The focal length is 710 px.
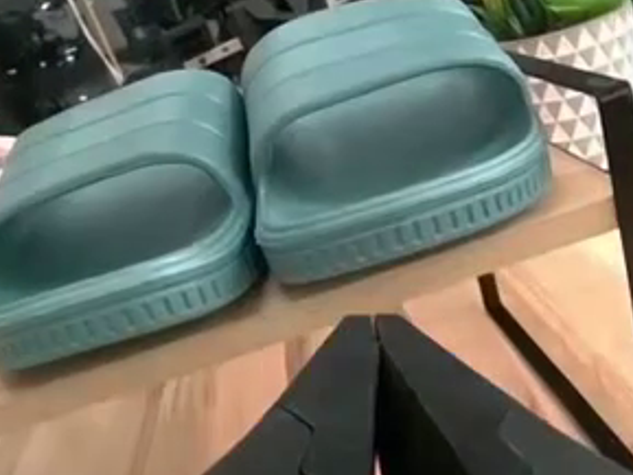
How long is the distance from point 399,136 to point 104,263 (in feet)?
0.344

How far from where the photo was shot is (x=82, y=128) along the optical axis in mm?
266

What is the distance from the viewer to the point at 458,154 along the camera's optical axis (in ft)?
0.787

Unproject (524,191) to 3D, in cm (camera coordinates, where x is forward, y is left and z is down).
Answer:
(22.0, -6.5, -1.4)

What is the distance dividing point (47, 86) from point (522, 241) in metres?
3.849

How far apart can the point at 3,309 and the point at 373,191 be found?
0.411 ft

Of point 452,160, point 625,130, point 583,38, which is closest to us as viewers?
point 625,130

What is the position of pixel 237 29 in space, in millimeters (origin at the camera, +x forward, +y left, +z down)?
(552, 62, -164)

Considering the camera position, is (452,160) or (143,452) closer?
(452,160)

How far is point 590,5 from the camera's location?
57.3 cm

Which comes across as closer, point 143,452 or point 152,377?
point 152,377

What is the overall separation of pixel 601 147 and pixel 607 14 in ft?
1.308

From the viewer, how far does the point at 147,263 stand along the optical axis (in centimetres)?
22.5

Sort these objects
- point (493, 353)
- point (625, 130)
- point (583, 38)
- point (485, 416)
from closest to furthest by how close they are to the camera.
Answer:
point (485, 416) → point (625, 130) → point (493, 353) → point (583, 38)

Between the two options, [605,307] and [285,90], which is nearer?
[285,90]

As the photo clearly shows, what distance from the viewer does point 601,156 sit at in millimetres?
233

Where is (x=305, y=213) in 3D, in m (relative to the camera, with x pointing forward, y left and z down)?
(0.222, 0.003, -0.008)

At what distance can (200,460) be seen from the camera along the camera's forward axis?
0.413m

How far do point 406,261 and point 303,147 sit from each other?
5.0 centimetres

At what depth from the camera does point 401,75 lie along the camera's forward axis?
9.07 inches

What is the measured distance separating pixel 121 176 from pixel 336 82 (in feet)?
0.250

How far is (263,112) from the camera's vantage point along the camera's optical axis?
9.45 inches

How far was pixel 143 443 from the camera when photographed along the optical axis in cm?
44.7
